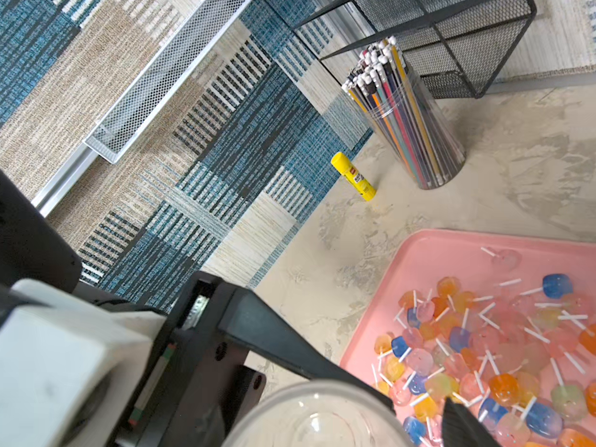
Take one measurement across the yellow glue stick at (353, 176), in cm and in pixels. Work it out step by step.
Real size ≈ 10.1 cm
Edges: (334, 155), (373, 197)
Size in pixels = √((373 − 334)² + (197 − 155)²) = 57 px
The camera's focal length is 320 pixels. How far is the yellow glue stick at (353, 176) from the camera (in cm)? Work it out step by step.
Depth = focal length × real size / size in pixels = 320 × 10.1 / 57 = 56.7 cm
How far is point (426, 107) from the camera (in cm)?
42.0
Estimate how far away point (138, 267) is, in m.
0.684
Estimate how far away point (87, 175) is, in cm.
59.9
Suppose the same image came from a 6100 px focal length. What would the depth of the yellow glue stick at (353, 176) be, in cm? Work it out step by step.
Depth = focal length × real size / size in pixels = 6100 × 10.1 / 57 = 1080.9 cm
